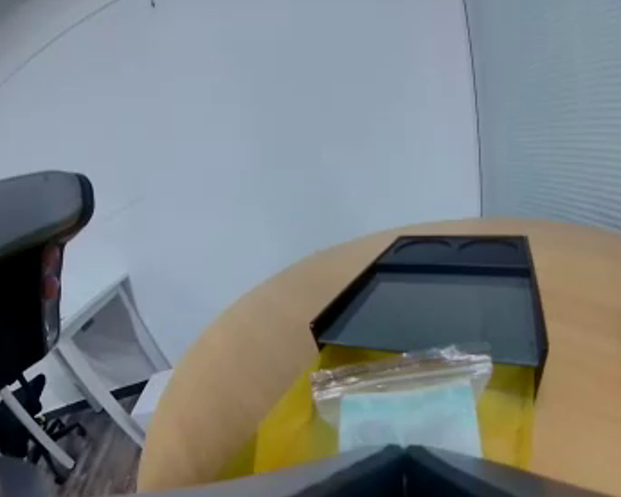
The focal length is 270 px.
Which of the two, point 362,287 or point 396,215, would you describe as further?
point 396,215

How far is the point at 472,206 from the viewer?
1.21 m

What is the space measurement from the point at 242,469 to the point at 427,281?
26.9cm

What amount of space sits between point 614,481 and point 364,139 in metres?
1.37

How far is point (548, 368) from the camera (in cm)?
18.3

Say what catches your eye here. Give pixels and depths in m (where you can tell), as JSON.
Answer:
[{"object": "yellow bag", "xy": [287, 420], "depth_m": 0.216}, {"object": "small clear zip package", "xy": [400, 404]}, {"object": "tray", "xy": [441, 303], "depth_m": 0.249}, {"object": "chair", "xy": [11, 431]}]

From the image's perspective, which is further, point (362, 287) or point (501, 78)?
point (501, 78)

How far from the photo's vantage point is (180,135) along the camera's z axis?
1264 mm

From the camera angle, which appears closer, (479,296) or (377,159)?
(479,296)

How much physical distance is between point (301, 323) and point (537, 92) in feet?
3.37

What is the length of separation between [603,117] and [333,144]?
1.04 m

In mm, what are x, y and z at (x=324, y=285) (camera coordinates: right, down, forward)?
(26, 69, 527)

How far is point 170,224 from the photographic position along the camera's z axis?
1.35m

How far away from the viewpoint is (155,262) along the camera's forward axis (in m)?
1.41

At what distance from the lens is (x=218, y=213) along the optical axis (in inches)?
53.43

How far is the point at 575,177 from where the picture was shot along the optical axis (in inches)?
23.23

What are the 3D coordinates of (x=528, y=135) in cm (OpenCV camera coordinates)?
(73.0, -45.8, 77.4)

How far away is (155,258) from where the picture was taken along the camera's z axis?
55.26 inches
